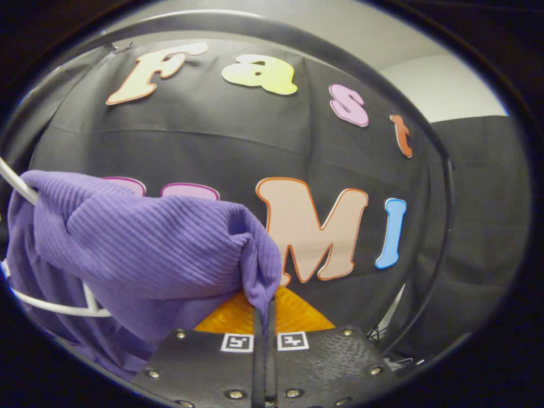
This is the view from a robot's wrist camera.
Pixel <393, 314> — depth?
It's about 76.4 centimetres away.
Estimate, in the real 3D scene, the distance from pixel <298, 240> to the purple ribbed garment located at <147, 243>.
I get 35.1 centimetres.
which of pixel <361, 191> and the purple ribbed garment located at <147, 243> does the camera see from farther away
Probably pixel <361, 191>.
